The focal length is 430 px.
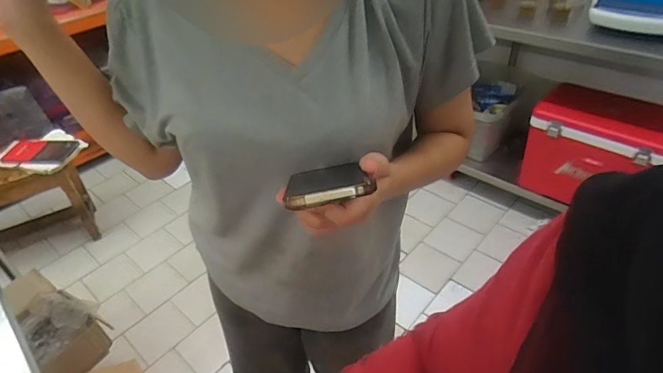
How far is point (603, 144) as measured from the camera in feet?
5.227

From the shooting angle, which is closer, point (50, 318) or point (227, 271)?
point (227, 271)

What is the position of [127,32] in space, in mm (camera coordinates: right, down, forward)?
(-247, -187, 524)

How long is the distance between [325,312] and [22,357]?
1.570ft

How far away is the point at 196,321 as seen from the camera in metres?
1.718

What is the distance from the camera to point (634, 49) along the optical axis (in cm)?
142.3

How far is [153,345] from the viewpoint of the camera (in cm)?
164.4

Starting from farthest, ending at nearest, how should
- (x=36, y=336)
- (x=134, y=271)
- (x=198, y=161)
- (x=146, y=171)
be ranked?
1. (x=134, y=271)
2. (x=36, y=336)
3. (x=146, y=171)
4. (x=198, y=161)

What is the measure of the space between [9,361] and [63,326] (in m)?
0.749

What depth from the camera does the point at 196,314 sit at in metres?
1.735

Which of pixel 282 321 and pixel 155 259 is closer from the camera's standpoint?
pixel 282 321

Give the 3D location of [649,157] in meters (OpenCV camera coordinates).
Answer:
(1.145, -0.103, 1.559)

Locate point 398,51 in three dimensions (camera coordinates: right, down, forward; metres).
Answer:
(0.076, -0.153, 0.488)

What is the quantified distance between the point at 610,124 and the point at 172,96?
159.8cm

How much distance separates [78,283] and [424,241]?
1.583 meters

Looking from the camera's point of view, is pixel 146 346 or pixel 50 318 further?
pixel 146 346

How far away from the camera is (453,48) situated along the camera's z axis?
510 millimetres

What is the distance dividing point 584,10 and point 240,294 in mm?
1708

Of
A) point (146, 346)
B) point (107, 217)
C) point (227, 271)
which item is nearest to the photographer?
point (227, 271)

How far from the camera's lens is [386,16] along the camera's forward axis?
0.472m

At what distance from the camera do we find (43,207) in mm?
2374

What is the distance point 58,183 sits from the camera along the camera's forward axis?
6.484ft

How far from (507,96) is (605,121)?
97.6 centimetres
